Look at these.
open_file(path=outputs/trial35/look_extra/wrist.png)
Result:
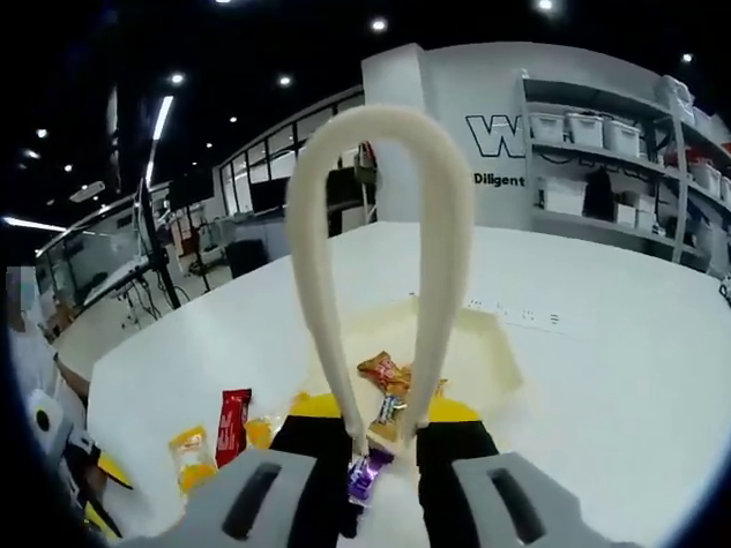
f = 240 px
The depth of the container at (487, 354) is 22.5cm.
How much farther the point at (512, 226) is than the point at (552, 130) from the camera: 91.7cm.
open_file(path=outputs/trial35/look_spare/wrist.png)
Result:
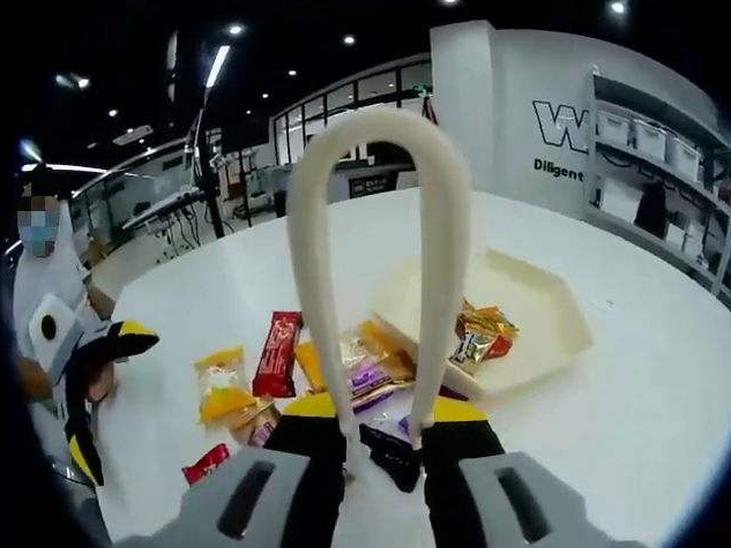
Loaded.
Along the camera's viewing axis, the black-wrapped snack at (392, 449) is 11.6cm out.
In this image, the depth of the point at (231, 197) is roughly 440.9cm.
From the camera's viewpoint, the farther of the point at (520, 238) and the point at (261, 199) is the point at (261, 199).
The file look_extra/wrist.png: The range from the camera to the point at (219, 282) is 302.2cm.
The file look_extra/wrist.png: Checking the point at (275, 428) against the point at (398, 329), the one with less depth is the point at (275, 428).
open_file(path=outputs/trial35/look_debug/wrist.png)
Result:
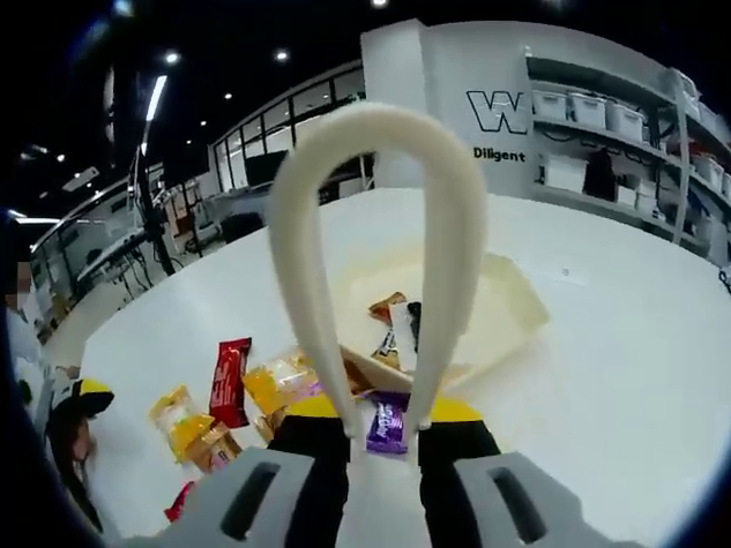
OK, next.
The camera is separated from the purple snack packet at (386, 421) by 13.1cm.
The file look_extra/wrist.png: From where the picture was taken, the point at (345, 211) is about 239.8cm away.
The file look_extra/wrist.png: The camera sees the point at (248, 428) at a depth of 17.1cm.
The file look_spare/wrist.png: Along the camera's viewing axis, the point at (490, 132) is 177.3cm out.
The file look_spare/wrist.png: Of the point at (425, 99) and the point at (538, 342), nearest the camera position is the point at (538, 342).
